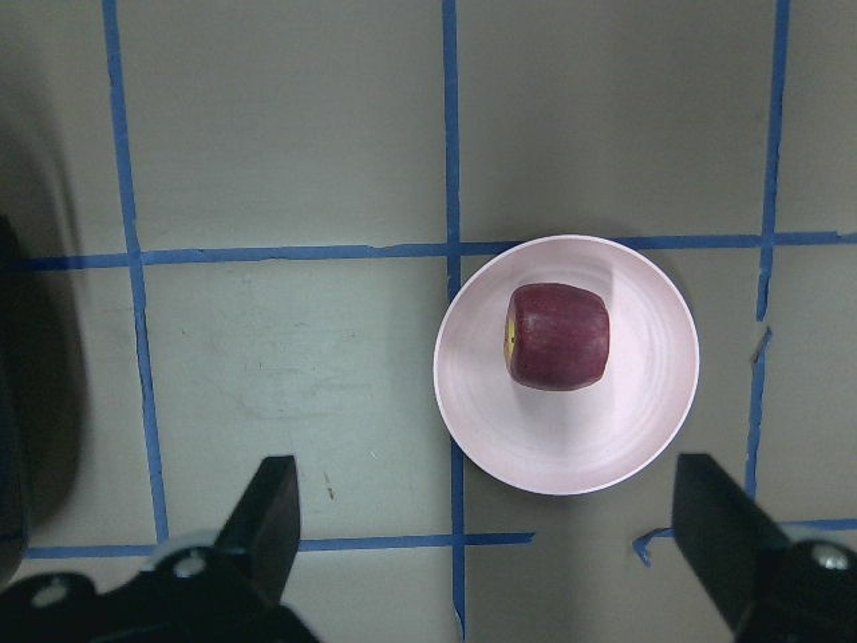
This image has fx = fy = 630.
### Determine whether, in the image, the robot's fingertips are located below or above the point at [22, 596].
In the image, the robot's fingertips are above the point at [22, 596].

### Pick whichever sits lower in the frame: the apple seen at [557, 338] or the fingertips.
The fingertips are lower in the frame.

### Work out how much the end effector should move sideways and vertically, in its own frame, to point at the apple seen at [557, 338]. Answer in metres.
Move the gripper 0.059 m right and 0.024 m down.

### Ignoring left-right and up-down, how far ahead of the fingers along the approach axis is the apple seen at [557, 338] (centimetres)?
Close to 24.7 cm.

